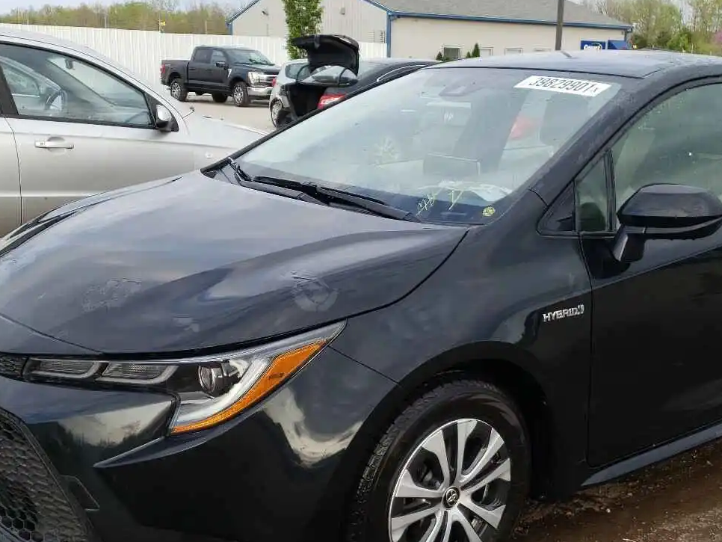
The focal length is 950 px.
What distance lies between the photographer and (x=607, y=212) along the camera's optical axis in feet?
9.96

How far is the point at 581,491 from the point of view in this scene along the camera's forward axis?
3271mm

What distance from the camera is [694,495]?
360cm

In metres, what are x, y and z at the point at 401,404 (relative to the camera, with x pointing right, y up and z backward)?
(0.11, -0.36, -2.51)

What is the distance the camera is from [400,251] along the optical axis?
8.85 feet

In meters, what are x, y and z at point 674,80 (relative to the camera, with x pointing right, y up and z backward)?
(1.12, 0.68, -3.37)

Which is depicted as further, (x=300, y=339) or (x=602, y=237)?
(x=602, y=237)

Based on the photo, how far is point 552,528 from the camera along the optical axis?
10.9 feet

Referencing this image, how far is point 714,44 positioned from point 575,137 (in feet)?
189

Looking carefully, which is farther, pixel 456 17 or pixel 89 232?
pixel 456 17

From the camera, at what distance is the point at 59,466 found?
2342 mm

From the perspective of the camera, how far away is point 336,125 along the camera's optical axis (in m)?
3.89

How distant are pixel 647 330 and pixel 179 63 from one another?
33.0 metres

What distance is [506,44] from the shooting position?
1883 inches

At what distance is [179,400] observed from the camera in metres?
2.33

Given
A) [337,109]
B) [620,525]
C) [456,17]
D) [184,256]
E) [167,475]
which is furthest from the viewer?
[456,17]

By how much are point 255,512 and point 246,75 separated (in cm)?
2901

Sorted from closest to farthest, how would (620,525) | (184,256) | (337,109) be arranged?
(184,256), (620,525), (337,109)

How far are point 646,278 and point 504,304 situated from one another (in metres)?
0.64

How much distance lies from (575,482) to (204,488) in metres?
1.31

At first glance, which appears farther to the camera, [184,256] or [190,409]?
[184,256]

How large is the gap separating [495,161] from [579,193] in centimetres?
33

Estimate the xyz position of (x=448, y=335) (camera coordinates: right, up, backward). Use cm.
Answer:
(24, -18, -257)
